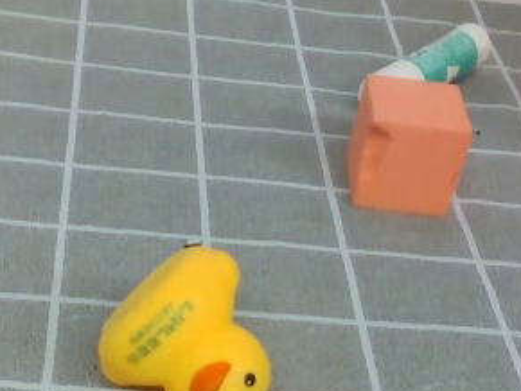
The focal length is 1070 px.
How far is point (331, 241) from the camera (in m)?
0.390
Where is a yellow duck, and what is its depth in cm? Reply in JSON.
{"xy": [185, 347], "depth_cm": 29.6}
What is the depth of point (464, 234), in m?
0.404
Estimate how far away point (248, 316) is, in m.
0.350
